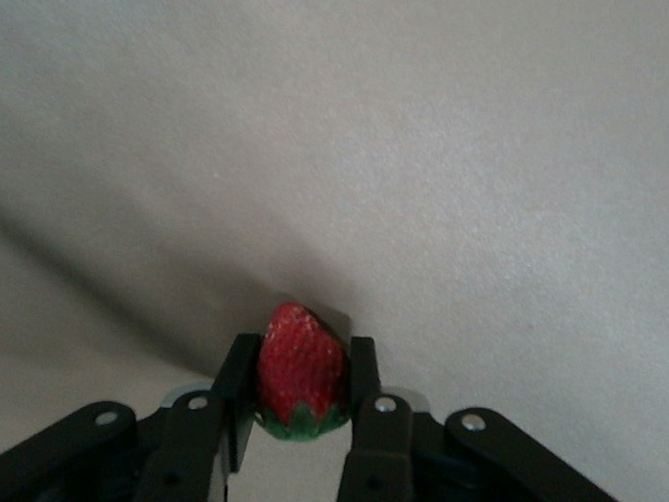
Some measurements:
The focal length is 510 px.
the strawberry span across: 1.0in
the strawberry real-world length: 1.4in
